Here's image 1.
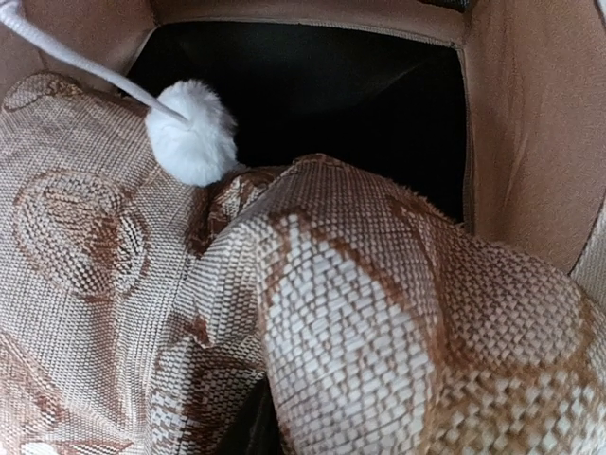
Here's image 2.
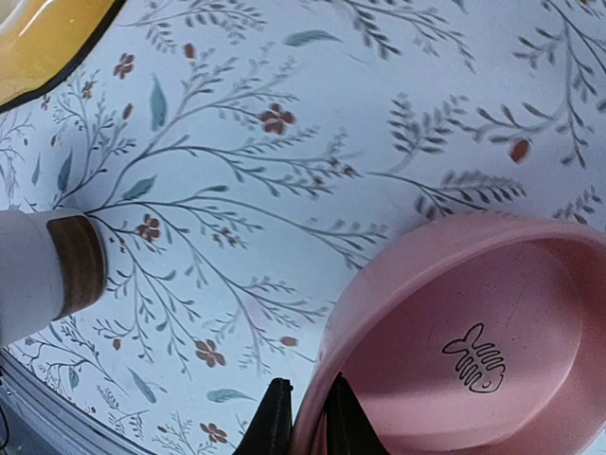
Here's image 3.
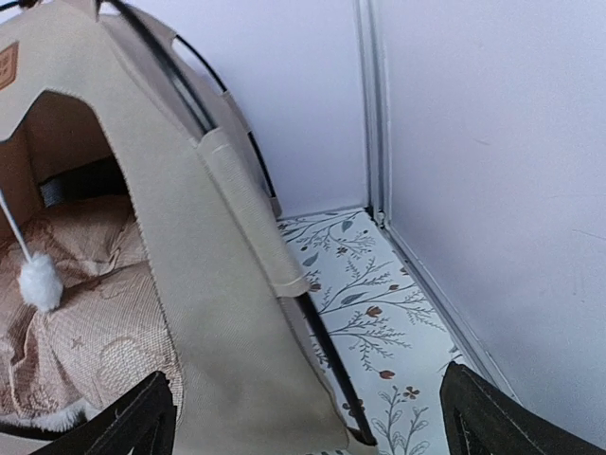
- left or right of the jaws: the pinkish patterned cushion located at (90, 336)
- The pinkish patterned cushion located at (90, 336)? left.
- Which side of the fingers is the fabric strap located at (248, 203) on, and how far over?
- Estimate: 2.2 centimetres to the left.
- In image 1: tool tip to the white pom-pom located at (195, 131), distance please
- It's 9.8 centimetres.
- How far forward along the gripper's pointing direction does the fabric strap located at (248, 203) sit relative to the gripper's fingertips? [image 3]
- Looks like 5.0 centimetres.
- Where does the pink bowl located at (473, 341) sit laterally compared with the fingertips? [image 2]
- Around 6.3 centimetres to the right.
